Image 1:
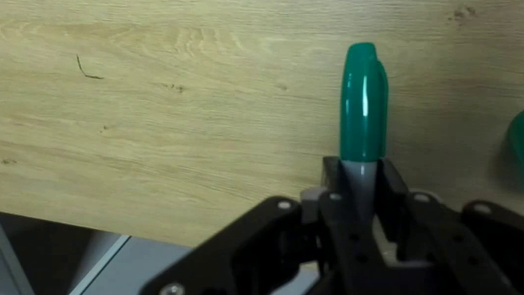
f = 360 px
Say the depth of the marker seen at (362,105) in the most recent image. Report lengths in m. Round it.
The distance from the camera to the marker seen at (362,105) in the most recent image is 0.15 m.
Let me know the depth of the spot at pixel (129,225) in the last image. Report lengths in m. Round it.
Measured from the camera, the spot at pixel (129,225) in the last image is 0.57 m away.
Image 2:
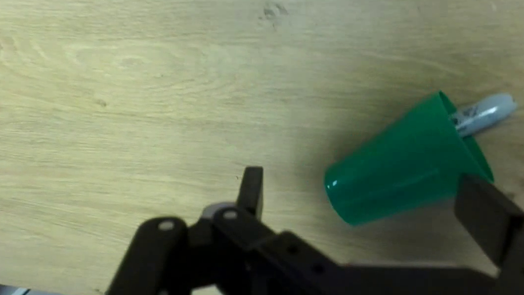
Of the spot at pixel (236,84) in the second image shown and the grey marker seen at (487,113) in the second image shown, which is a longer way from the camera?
Checking the spot at pixel (236,84) in the second image shown against the grey marker seen at (487,113) in the second image shown, the farther from the camera turns out to be the spot at pixel (236,84) in the second image shown.
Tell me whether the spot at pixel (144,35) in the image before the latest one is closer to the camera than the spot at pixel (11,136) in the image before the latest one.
yes
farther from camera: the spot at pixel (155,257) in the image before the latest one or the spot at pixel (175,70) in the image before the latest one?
Seen from the camera, of the spot at pixel (155,257) in the image before the latest one and the spot at pixel (175,70) in the image before the latest one the further one is the spot at pixel (155,257) in the image before the latest one.
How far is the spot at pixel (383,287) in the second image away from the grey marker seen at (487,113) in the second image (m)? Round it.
Measured point to point, the spot at pixel (383,287) in the second image and the grey marker seen at (487,113) in the second image are 0.22 m apart.
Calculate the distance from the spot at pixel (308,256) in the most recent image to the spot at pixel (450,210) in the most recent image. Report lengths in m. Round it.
The direct distance between the spot at pixel (308,256) in the most recent image and the spot at pixel (450,210) in the most recent image works out to 0.28 m.
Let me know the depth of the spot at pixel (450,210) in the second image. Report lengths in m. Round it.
The spot at pixel (450,210) in the second image appears at a camera distance of 0.31 m.
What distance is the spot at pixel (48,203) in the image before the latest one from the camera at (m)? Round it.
The distance between the lens and the spot at pixel (48,203) in the image before the latest one is 0.60 m.
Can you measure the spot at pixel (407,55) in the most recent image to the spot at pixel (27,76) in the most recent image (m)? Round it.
The 3D distance between the spot at pixel (407,55) in the most recent image and the spot at pixel (27,76) in the most recent image comes to 0.34 m.
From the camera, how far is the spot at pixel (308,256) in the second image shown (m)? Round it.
The range from the camera to the spot at pixel (308,256) in the second image shown is 0.09 m.
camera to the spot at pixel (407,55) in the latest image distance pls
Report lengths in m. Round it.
From the lens, the spot at pixel (407,55) in the latest image is about 0.27 m away.
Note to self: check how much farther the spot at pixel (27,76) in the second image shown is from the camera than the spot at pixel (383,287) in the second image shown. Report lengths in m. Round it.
The extra depth of the spot at pixel (27,76) in the second image shown over the spot at pixel (383,287) in the second image shown is 0.27 m.
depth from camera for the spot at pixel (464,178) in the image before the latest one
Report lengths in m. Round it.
The distance between the lens and the spot at pixel (464,178) in the image before the latest one is 0.38 m.
